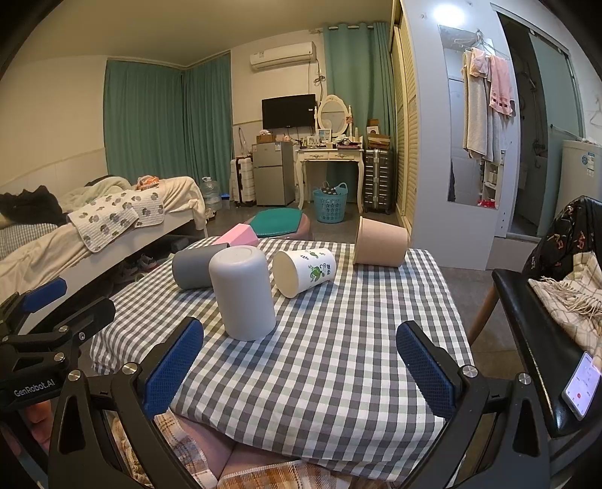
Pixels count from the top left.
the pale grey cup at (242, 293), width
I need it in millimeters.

Approximately 66 millimeters

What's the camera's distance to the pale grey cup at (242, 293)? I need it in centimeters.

Approximately 24.3 centimeters

